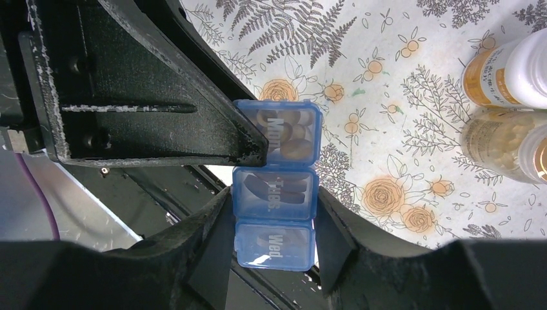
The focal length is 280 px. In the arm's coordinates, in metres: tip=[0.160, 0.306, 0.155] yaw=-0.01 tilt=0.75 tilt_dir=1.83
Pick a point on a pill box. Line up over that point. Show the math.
Pill box: pixel (274, 245)
Going straight down, the gripper lands at: (274, 192)
Gap right in the image: about 0.005 m
Gap up in the image: about -0.019 m
Image right, in the arm's axes = (cos(yaw), sin(yaw)) = (cos(-0.01), sin(-0.01)) = (1.000, -0.010)
Image up, in the arm's axes = (-sin(yaw), cos(yaw)) = (0.010, 1.000)
Move = gap right * image right + gap up * image up = 0.005 * (1.000, -0.010) + (-0.019) * (0.010, 1.000) = (0.005, -0.019) m
Goal = tip + move = (0.160, 0.306) + (0.005, -0.019) = (0.165, 0.287) m
Distance to move = sqrt(0.005^2 + (-0.019)^2) = 0.01965 m
Lined up already (within 0.02 m)? 0.01965 < 0.02, so yes
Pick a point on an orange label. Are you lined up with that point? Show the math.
Orange label: pixel (500, 73)
Going straight down, the gripper lands at: (274, 192)
Gap right in the image: about 0.135 m
Gap up in the image: about 0.066 m
Image right, in the arm's axes = (cos(yaw), sin(yaw)) = (cos(-0.01), sin(-0.01)) = (1.000, -0.010)
Image up, in the arm's axes = (-sin(yaw), cos(yaw)) = (0.010, 1.000)
Move = gap right * image right + gap up * image up = 0.135 * (1.000, -0.010) + 0.066 * (0.010, 1.000) = (0.136, 0.065) m
Goal = tip + move = (0.160, 0.306) + (0.136, 0.065) = (0.296, 0.371) m
Distance to move = sqrt(0.136^2 + 0.065^2) = 0.151 m
Lined up (within 0.02 m)? 0.151 >= 0.02, so no
